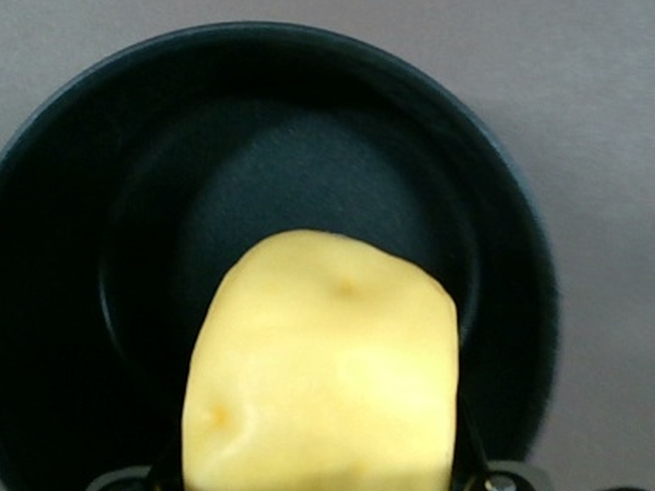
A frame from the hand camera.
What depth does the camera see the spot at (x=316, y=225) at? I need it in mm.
265
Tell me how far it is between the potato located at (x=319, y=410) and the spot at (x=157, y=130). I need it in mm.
164
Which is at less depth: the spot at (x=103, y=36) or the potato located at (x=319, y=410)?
potato located at (x=319, y=410)
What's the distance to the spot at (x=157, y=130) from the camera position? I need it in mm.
255
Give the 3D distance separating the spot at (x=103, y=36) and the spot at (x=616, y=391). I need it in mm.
253
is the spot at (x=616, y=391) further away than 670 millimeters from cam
No
